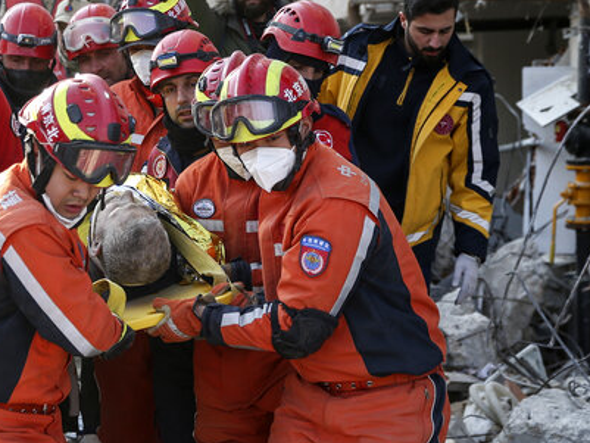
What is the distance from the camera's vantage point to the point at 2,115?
5315 mm

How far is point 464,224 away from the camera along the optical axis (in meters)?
5.87

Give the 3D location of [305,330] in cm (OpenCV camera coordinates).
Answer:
(3, 31, 408)

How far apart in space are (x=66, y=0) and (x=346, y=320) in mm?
3232

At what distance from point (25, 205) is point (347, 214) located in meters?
0.93

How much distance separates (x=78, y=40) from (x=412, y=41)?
1.33m

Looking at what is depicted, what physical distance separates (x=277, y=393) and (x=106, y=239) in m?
0.78

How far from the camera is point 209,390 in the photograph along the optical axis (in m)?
4.72

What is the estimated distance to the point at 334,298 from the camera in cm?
412

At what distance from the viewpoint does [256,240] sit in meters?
4.72

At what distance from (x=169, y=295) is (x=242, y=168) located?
45 centimetres

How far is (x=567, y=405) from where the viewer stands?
6805 mm

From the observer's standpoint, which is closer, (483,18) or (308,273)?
(308,273)

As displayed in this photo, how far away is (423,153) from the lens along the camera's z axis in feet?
19.1

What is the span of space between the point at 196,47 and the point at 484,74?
1.35 m

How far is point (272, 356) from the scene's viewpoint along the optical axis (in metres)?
4.67

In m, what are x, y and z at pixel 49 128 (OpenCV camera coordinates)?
(-0.68, -0.26, 3.95)

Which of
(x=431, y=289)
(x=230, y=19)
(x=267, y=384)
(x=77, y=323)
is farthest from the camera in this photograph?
(x=431, y=289)

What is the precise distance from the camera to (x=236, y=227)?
186 inches

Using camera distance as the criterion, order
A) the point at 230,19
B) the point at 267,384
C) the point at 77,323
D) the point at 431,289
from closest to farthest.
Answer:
the point at 77,323 < the point at 267,384 < the point at 230,19 < the point at 431,289

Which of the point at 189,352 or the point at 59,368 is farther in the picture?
the point at 189,352

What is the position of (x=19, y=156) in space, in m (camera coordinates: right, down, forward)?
(-1.03, -0.25, 5.30)

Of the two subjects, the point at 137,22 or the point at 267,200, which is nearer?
the point at 267,200
